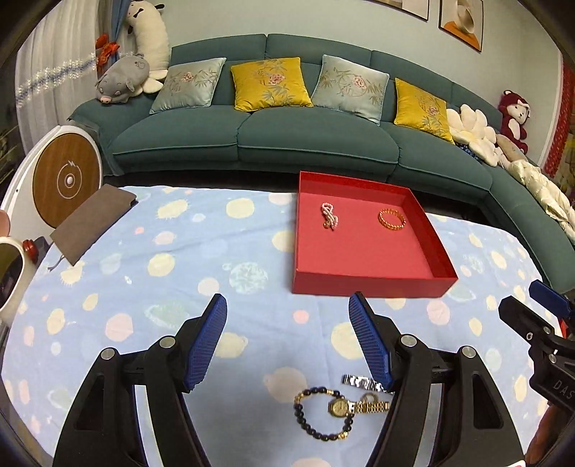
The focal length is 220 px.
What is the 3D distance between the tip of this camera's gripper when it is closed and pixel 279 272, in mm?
174

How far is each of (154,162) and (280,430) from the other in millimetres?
1145

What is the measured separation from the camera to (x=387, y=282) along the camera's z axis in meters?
0.253

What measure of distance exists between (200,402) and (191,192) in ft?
1.257

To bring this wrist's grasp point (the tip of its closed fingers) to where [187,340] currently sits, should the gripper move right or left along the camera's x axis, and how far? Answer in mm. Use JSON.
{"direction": "left", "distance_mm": 40}

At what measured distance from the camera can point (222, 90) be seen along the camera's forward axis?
106.6 cm

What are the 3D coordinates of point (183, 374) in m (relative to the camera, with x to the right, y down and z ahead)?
(-0.037, 0.046, 0.061)

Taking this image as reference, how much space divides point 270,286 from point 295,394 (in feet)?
0.461

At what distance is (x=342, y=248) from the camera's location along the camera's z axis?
1.128 ft

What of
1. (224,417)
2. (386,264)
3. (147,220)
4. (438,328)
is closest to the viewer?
(224,417)

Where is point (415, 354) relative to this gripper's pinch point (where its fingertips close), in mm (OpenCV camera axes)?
(47, 6, -66)

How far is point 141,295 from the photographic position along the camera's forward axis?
0.820 ft

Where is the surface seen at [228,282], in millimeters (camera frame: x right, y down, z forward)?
(-79, 55, 284)

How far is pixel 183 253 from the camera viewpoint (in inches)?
12.24

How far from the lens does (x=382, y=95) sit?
1012 millimetres

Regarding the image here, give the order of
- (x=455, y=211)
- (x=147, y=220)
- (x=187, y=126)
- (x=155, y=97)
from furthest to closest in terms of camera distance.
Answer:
(x=455, y=211) → (x=155, y=97) → (x=187, y=126) → (x=147, y=220)

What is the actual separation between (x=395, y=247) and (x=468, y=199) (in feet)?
3.510

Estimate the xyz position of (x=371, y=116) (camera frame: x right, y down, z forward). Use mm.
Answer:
(465, -702, 1044)

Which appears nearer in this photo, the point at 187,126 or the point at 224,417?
the point at 224,417

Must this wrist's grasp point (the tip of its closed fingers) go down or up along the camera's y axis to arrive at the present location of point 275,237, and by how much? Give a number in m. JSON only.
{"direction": "up", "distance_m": 0.041}

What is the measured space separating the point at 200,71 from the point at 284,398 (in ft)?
4.815

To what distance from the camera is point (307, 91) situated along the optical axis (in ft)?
3.542

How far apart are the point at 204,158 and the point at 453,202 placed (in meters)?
1.600

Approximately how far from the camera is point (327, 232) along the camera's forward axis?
36.7 cm

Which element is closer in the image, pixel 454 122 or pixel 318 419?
pixel 318 419

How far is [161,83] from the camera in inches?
39.03

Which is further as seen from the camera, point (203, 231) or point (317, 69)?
point (317, 69)
